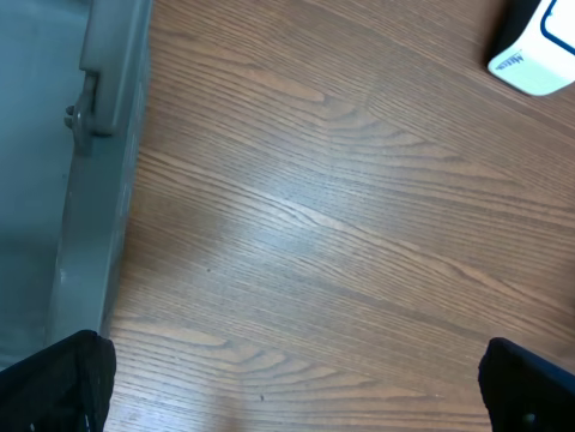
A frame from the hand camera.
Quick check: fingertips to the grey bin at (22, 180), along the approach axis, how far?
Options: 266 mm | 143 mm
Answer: 266 mm
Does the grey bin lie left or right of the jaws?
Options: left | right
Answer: left
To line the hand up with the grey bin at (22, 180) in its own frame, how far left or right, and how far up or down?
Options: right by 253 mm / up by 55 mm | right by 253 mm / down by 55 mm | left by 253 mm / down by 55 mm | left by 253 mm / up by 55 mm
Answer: left by 253 mm / down by 55 mm
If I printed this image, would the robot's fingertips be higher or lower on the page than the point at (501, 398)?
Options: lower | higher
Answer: higher
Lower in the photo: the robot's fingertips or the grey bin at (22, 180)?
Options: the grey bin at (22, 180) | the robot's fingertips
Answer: the robot's fingertips
